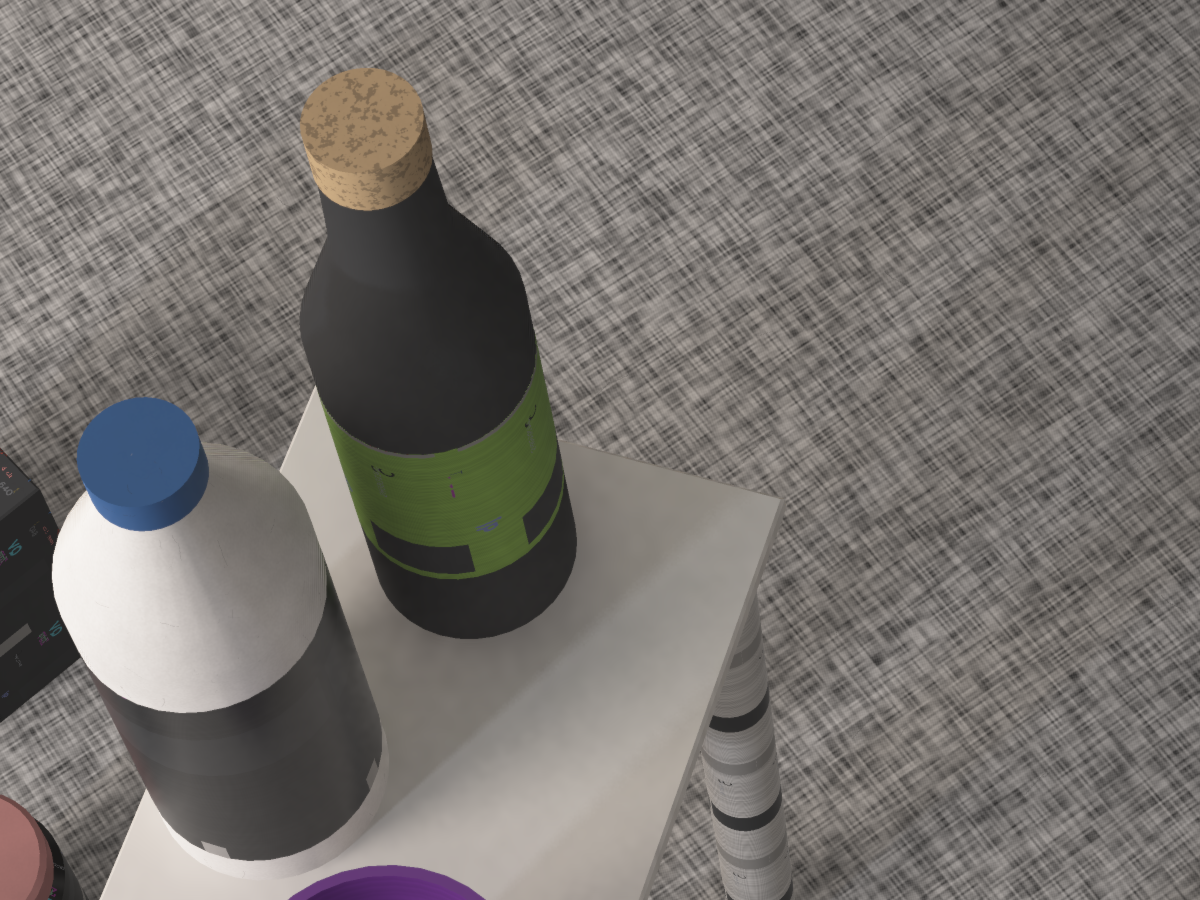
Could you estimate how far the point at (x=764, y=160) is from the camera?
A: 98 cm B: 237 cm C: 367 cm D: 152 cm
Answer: D
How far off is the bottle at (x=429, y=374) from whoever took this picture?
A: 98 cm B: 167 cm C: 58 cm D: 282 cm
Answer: A
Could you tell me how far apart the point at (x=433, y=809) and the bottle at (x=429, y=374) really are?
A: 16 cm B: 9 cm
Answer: A
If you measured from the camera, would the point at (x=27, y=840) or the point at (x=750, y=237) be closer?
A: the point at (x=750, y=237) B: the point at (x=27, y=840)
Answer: B
